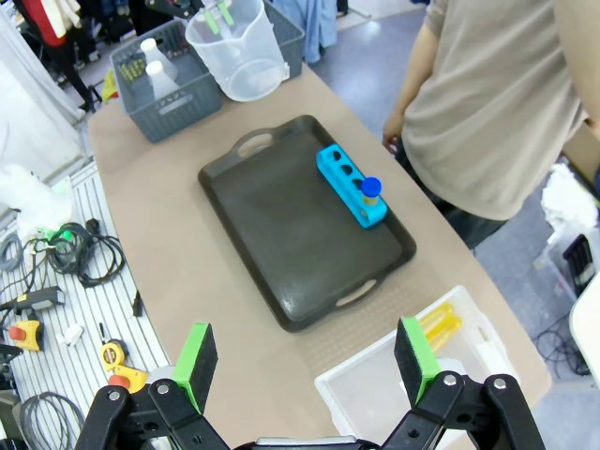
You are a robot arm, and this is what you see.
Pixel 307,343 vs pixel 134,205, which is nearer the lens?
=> I'd say pixel 307,343.
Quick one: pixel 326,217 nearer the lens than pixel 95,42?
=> yes
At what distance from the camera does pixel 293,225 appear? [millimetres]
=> 651 mm or so.
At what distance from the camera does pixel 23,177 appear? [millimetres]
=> Close to 654 mm.
